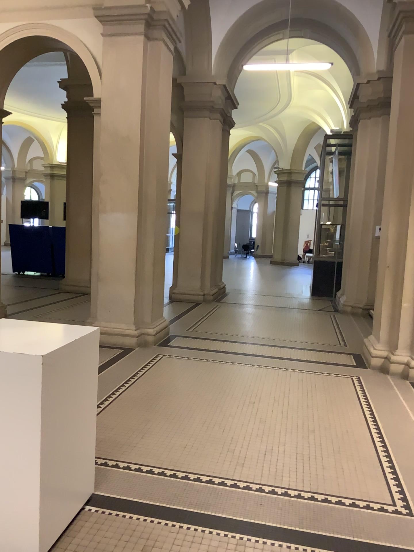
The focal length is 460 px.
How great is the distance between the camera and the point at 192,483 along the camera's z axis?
2834mm

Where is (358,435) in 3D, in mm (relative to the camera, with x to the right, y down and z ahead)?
(1195, 1304, 3621)

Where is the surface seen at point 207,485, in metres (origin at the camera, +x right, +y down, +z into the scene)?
(0.01, 1.32, 2.82)

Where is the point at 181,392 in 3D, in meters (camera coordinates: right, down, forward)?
(-0.24, 1.16, 4.36)

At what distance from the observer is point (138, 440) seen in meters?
3.35

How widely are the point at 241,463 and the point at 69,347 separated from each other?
5.05 feet

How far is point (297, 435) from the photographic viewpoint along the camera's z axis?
3.56 meters

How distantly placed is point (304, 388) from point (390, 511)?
1.99 m

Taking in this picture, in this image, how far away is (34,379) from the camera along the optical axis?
2.01 metres

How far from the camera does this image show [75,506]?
2457 millimetres

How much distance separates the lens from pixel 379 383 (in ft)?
15.8

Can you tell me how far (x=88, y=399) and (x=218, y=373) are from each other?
2.62 metres

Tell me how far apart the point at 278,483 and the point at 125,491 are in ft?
3.10

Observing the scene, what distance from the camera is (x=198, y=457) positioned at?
3.15 m

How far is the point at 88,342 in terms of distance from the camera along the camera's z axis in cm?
249

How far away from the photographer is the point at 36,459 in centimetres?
203
